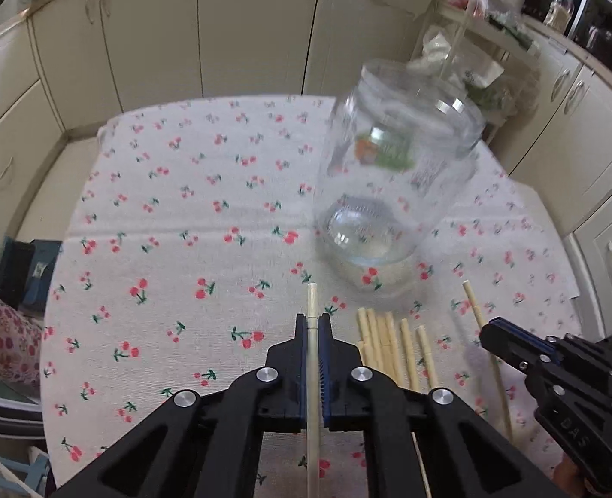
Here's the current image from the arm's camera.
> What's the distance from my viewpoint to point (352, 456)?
4.6 in
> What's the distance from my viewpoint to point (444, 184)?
4.6 in
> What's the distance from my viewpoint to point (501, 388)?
5.6 in
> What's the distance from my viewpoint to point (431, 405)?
2.4 in
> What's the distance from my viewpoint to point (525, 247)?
8.7 in
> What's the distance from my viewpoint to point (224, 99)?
10.7 in
